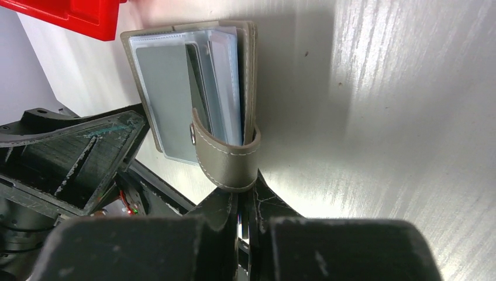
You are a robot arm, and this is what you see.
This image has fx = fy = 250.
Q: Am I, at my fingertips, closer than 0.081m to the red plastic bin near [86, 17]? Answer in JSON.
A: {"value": false}
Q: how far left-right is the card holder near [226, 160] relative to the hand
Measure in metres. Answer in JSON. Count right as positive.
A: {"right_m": -0.007}
